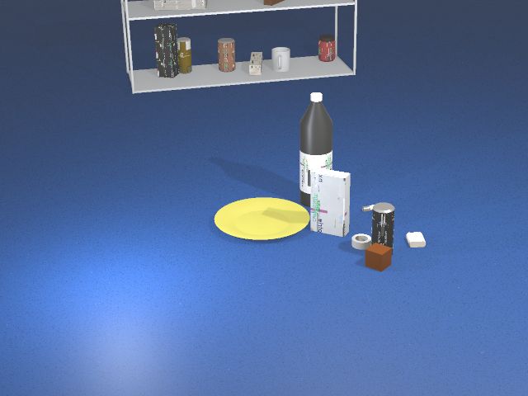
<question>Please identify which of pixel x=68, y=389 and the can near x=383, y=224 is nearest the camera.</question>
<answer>pixel x=68, y=389</answer>
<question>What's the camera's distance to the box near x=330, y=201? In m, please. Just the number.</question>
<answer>2.36</answer>
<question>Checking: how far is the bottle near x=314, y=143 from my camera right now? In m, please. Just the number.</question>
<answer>2.47</answer>
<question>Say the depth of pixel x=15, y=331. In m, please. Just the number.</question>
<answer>2.02</answer>
